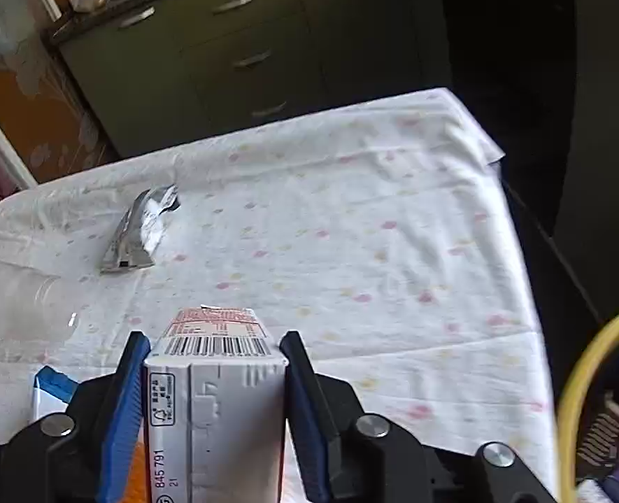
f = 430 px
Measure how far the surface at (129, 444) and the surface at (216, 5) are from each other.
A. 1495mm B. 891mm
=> A.
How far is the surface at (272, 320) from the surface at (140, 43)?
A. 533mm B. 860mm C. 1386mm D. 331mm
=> C.
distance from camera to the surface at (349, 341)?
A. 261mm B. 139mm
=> A.
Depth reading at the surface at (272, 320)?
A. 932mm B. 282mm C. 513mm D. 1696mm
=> B.
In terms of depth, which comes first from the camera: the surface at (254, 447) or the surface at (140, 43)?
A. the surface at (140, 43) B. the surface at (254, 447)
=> B.
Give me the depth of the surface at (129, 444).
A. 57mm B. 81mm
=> B.
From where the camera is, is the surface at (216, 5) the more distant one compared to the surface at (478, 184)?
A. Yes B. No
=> A.
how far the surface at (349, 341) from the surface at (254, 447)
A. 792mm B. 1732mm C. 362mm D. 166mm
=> D.
